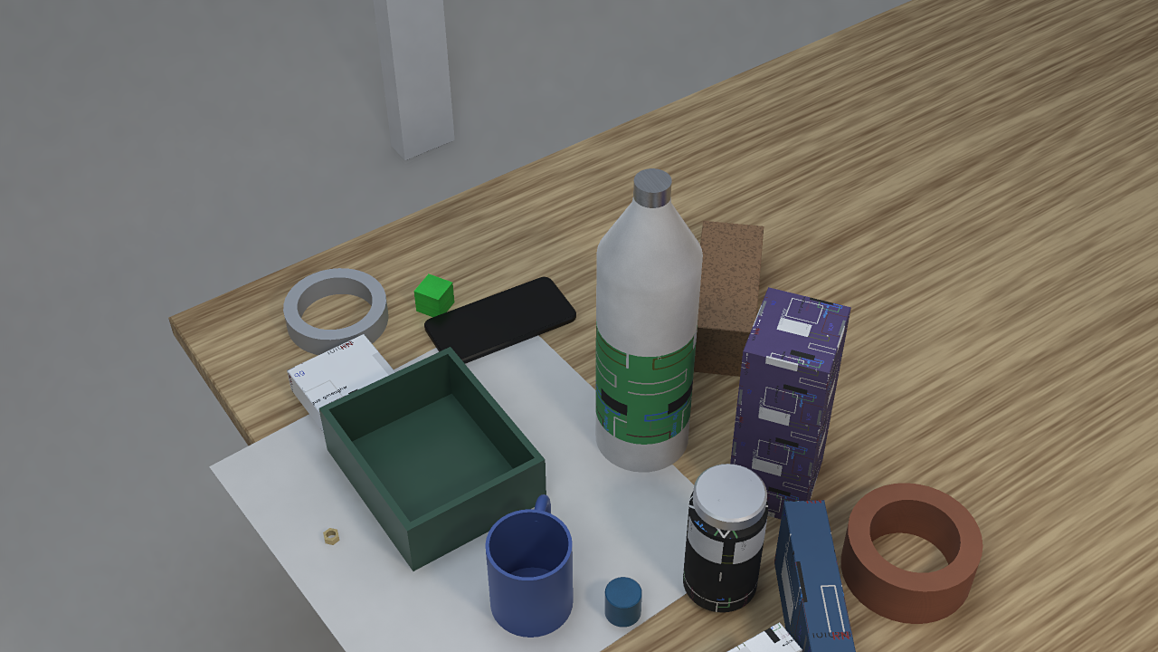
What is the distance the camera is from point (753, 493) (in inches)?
44.20

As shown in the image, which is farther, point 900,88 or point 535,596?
point 900,88

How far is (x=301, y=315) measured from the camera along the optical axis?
57.14 inches

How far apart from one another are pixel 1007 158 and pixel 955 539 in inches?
23.17

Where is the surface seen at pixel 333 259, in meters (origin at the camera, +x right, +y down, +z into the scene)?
(-0.263, -0.071, 1.513)

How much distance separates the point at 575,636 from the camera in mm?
1182

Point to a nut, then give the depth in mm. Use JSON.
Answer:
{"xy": [331, 532], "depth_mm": 1254}

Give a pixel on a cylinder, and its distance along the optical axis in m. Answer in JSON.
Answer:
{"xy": [622, 601], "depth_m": 1.170}

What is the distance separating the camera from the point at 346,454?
1265 millimetres

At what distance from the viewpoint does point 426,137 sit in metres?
2.656

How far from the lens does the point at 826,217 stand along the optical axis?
1557 mm

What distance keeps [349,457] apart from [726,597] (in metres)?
0.354

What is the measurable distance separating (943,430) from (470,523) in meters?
0.459

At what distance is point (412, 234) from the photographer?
1.540 meters

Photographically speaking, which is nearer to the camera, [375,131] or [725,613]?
[725,613]

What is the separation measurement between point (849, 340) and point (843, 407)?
9.0 centimetres

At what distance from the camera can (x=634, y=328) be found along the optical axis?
1.173m

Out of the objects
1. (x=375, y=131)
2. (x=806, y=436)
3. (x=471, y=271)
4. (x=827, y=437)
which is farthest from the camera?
(x=375, y=131)

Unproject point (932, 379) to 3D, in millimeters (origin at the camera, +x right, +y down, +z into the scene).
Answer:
(347, 53, 1387)
